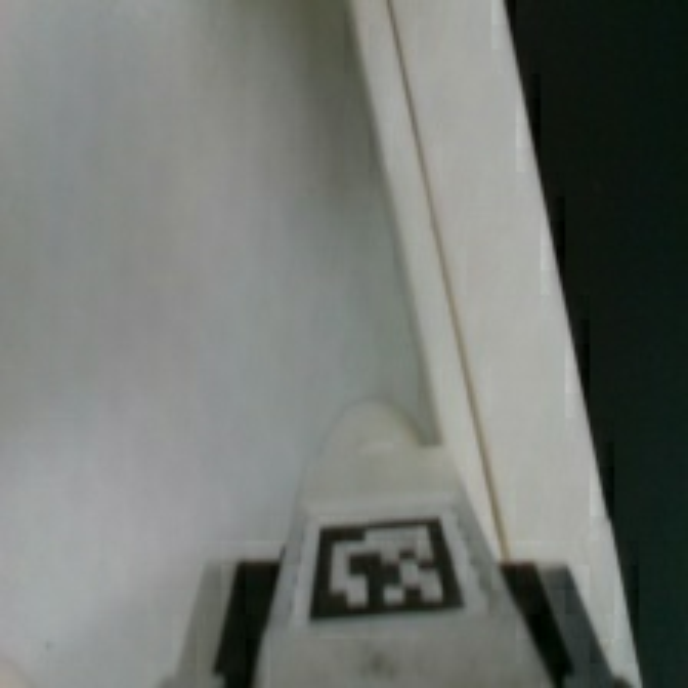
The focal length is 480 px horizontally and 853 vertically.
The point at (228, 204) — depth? 0.128 m
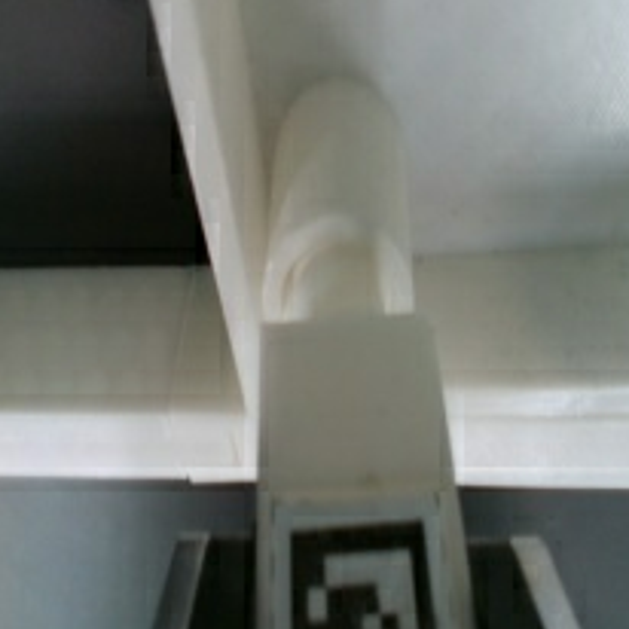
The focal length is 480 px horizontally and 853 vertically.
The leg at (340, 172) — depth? 0.091 m
